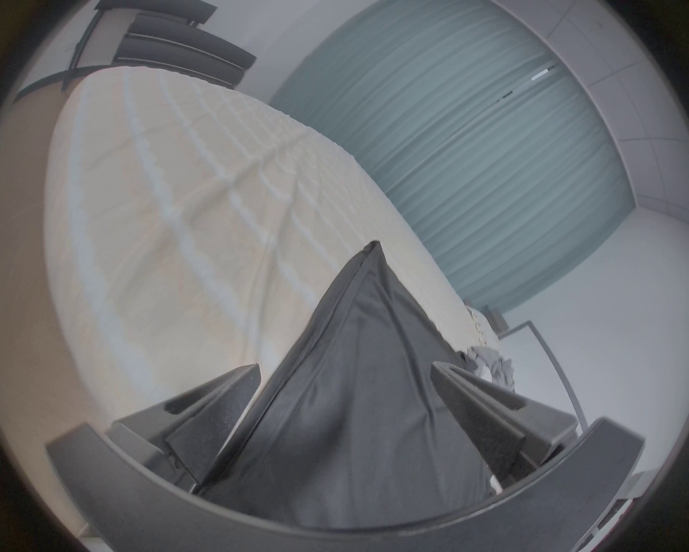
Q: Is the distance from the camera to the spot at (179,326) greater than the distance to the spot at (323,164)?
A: no
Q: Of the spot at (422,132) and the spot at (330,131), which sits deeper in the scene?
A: spot at (330,131)
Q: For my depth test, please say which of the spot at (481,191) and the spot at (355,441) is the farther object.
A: spot at (481,191)
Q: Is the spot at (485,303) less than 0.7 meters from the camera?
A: no
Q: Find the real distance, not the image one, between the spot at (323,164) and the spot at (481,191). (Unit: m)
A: 1.47
